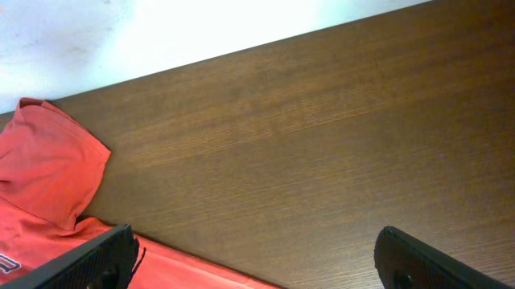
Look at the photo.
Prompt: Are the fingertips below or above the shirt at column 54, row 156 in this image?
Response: The fingertips appear below the shirt at column 54, row 156 in the image.

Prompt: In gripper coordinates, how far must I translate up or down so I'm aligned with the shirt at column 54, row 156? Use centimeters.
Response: Go 11.8 centimeters down.

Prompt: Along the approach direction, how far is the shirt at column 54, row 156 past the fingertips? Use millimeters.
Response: Estimated 290 millimeters.

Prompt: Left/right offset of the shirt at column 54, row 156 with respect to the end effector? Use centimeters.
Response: 32.1 centimeters to the left or so.

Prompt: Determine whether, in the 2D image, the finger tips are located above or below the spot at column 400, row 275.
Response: The finger tips appear above the spot at column 400, row 275 in the 2D image.

